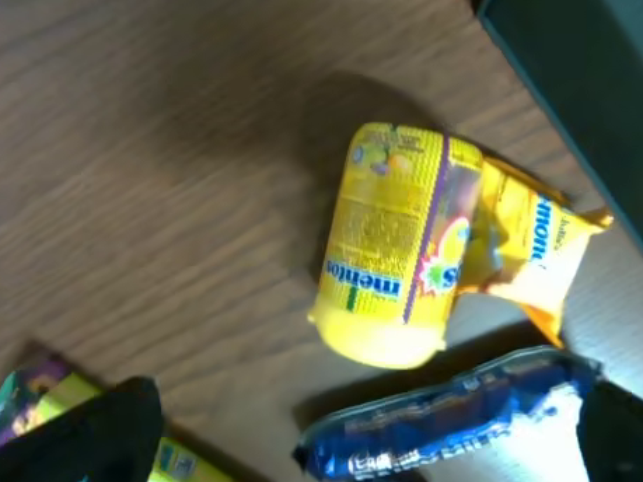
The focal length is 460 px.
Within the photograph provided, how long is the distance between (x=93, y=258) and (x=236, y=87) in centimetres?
11.4

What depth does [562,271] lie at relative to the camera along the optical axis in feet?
0.581

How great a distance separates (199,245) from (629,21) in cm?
20.1

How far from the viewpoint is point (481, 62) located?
0.688ft

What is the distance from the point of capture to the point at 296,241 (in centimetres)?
23.0

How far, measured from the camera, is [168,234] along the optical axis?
239 mm

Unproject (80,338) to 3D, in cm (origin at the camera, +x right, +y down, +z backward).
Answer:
(-12.5, 5.1, -25.0)

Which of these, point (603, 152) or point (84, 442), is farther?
point (603, 152)

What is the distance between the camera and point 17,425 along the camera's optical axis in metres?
0.226

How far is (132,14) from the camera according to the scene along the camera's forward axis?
0.231 m

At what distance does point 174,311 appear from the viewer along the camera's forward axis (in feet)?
0.794

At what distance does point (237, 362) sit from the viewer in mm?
240

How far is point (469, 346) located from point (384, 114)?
123mm

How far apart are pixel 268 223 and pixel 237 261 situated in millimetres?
25

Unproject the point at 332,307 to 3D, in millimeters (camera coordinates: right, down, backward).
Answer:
(5, 26, -181)

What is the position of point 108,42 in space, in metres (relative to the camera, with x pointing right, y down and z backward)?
(-0.104, -0.098, -0.234)

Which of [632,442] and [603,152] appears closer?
[632,442]

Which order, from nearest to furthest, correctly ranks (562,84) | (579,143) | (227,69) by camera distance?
(562,84)
(579,143)
(227,69)

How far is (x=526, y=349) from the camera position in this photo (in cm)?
20.5

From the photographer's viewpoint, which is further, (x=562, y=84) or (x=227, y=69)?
(x=227, y=69)

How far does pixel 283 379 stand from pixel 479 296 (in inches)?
4.27

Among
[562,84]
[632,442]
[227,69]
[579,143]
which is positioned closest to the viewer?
[632,442]

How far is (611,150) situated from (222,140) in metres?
0.178
